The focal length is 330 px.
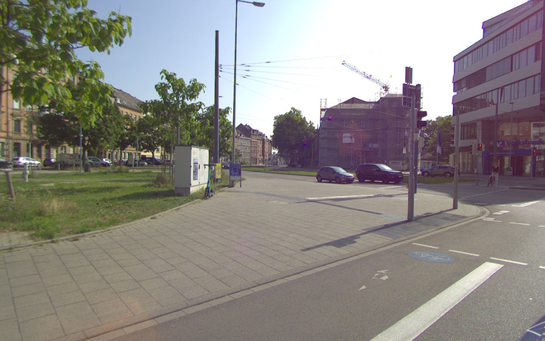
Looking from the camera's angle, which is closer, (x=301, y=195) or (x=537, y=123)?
(x=301, y=195)

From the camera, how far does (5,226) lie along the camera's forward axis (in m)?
6.17

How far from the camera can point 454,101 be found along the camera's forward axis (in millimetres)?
57473

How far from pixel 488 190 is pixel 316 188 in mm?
11208

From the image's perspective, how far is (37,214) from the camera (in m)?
7.25

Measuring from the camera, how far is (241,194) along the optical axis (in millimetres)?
13594

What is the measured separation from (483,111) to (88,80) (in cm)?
5559

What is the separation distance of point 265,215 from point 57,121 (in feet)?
141

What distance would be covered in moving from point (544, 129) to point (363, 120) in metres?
30.8

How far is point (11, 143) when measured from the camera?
51427 millimetres

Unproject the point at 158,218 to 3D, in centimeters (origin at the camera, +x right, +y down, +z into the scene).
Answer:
(-266, 107, 764)

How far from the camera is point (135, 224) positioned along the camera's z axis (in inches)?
271

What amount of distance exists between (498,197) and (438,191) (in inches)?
158

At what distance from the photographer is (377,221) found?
28.4 ft

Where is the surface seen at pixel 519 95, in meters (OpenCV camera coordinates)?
(31.68, -9.22, 41.48)

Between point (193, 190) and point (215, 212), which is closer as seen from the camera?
point (215, 212)

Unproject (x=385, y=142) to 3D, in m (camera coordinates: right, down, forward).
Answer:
(23.92, -5.68, 68.96)

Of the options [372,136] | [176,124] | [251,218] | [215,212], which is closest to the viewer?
[251,218]

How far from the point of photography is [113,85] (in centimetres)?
716

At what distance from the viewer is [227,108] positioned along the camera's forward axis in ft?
84.8

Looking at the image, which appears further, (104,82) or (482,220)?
(482,220)

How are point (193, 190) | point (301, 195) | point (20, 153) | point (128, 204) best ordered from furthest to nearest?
point (20, 153) → point (301, 195) → point (193, 190) → point (128, 204)

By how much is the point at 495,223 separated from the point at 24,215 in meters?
11.7
